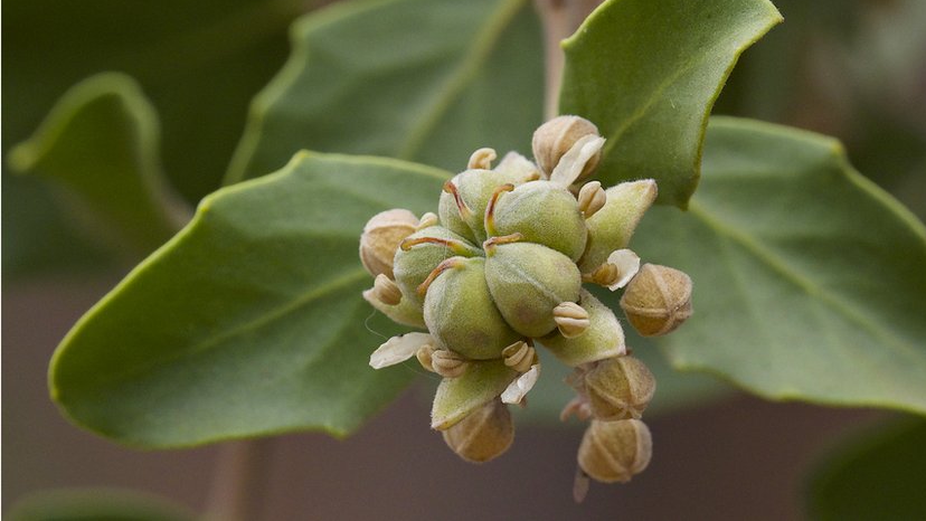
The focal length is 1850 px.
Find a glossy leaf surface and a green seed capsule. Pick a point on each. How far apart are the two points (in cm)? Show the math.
Glossy leaf surface: pixel (245, 314), depth: about 10.0 cm
Green seed capsule: pixel (465, 311), depth: about 8.5 cm
Difference across the image: about 1.3 cm
Depth difference = 10.0 - 8.5 = 1.5 cm
Straight-line distance = sqrt(difference across the image^2 + depth difference^2) = sqrt(1.3^2 + 1.5^2) = 2.0 cm
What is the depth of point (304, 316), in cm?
10.2
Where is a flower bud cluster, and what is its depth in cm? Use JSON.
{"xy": [528, 297], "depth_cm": 8.5}
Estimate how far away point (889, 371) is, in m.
0.108
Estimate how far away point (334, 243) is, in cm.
10.1
